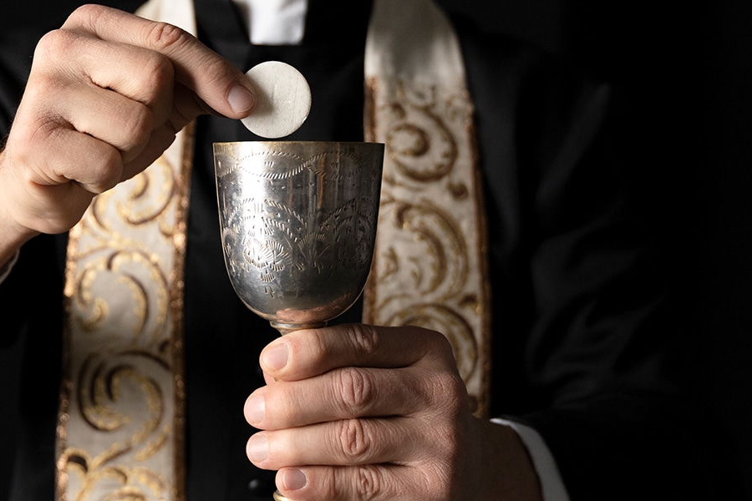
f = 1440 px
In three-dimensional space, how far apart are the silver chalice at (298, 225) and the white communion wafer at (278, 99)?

The Euclidean distance from the silver chalice at (298, 225) to the white communion wafer at (278, 99) measures 57 millimeters.

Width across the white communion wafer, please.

The white communion wafer has a width of 31 millimeters.

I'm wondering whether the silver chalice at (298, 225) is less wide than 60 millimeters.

Nope.

